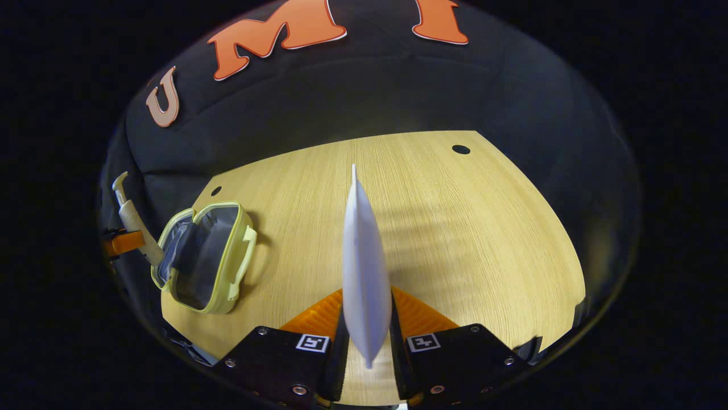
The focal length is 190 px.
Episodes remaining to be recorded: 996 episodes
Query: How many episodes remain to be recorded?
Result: There are 996 episodes remaining to be recorded.
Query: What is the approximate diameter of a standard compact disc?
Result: A standard compact disc is approximately 12 centimetres in diameter.
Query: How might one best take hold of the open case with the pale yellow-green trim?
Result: By its handle, gently.
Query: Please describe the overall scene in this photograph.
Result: A gripper with orange fingers holds a white, tapered object above a light wooden table. An open case with pale yellow-green trim rests on the left side of the table, with another white object beside it. Large letters are displayed against a dark backdrop behind the table.
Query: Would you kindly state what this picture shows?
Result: The picture shows a wide-angle view of a gripper holding a white object over a wooden table, with an open case to the left and large letters on a dark backdrop.
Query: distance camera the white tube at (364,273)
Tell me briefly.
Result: I'd say 3.9 inches.
